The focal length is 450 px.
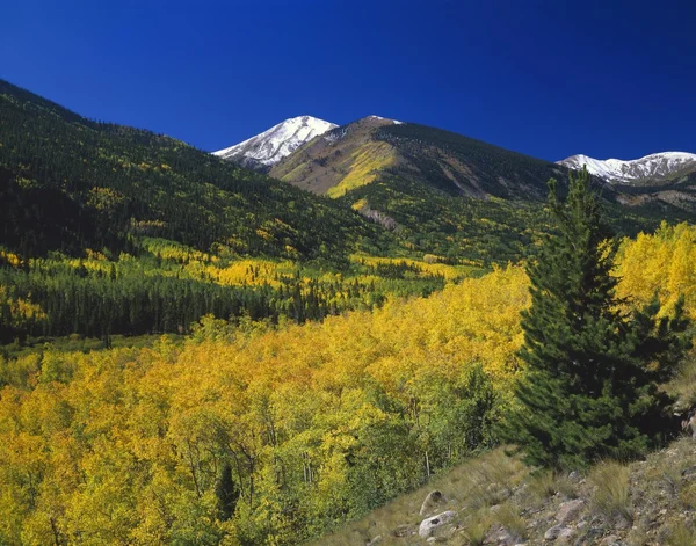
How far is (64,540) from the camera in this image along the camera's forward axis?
40.6 m

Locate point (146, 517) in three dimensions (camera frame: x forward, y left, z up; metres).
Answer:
(36.50, 16.25, -19.76)

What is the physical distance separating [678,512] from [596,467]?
191 inches

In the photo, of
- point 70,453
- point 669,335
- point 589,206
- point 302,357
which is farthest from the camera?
point 302,357

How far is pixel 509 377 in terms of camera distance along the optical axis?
1695 inches

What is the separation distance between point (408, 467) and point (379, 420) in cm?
496

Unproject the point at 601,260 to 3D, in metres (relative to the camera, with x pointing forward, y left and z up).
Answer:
(18.67, -10.47, 0.53)

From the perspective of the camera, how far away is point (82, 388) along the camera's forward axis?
241 feet

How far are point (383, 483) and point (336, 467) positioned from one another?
393 centimetres

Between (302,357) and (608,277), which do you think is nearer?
(608,277)

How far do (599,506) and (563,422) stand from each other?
5.46m

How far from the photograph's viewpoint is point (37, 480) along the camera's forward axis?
166 ft

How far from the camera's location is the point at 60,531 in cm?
3866

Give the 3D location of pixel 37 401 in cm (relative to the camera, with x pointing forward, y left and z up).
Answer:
(7144, 4902, -2034)

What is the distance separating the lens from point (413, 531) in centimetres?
1705

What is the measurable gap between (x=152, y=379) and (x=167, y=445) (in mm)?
24953

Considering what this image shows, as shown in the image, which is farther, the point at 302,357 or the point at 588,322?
the point at 302,357

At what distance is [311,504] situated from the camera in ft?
118

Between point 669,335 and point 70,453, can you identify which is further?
point 70,453

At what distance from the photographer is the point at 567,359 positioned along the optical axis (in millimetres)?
17844

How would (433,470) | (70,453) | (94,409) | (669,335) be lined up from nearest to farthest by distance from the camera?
(669,335), (433,470), (70,453), (94,409)

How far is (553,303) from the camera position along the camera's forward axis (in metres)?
19.1

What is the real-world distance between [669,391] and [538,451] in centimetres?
579
